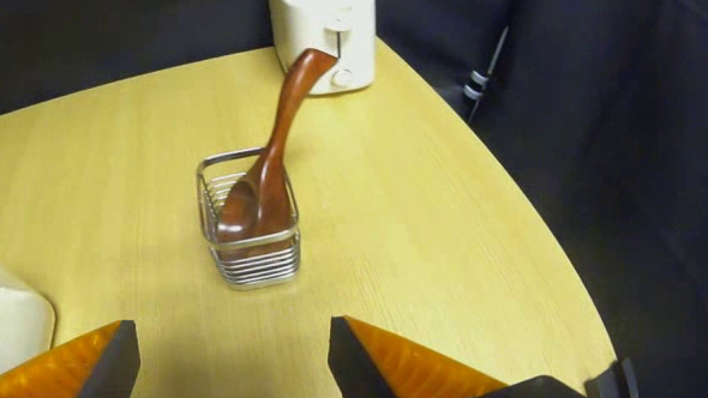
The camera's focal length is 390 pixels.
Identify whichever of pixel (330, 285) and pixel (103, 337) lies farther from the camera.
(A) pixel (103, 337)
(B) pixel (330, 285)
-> B
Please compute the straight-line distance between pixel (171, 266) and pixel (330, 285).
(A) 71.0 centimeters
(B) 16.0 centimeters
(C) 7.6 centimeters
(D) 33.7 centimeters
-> B
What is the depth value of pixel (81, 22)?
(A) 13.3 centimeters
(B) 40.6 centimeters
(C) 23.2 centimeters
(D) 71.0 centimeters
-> B
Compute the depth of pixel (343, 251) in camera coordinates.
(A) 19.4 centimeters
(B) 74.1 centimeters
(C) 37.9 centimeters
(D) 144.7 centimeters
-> C
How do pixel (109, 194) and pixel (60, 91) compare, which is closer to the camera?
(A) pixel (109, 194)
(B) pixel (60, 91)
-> A
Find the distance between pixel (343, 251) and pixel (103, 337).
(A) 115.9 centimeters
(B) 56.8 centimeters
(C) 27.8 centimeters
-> C
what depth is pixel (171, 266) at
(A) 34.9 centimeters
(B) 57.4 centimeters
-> A
